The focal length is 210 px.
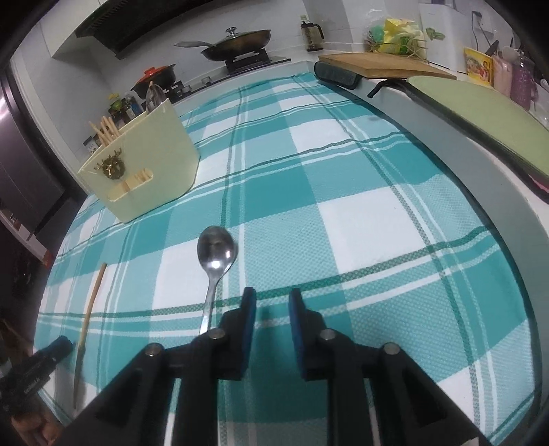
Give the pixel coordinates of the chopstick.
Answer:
[89, 308]

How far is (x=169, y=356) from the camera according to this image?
2.69 inches

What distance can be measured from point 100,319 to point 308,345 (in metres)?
0.264

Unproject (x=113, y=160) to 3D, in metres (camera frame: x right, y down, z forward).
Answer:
(-0.204, -0.100, 0.204)

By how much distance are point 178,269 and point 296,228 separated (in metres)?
0.124

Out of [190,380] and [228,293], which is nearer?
[190,380]

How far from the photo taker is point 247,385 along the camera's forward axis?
0.118 metres

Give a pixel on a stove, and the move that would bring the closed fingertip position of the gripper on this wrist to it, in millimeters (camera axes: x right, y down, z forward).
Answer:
(247,58), offset (-101, -800, 523)

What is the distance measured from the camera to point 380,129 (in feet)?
0.796

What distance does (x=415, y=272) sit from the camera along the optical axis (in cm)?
12.7

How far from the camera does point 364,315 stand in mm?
124

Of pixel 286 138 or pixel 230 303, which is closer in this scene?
pixel 230 303

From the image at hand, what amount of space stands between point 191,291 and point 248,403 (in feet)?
0.356

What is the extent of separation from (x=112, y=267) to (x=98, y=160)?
0.152 m

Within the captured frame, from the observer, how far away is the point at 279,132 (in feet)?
0.997

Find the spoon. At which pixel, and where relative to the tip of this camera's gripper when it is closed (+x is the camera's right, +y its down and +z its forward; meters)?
(215, 264), offset (-0.050, -0.013, 0.053)

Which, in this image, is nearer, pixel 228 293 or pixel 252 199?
pixel 228 293

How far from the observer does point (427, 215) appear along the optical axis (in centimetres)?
14.9

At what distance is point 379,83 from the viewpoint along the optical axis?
0.688 ft

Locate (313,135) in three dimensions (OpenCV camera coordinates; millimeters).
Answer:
(61, -146, 272)
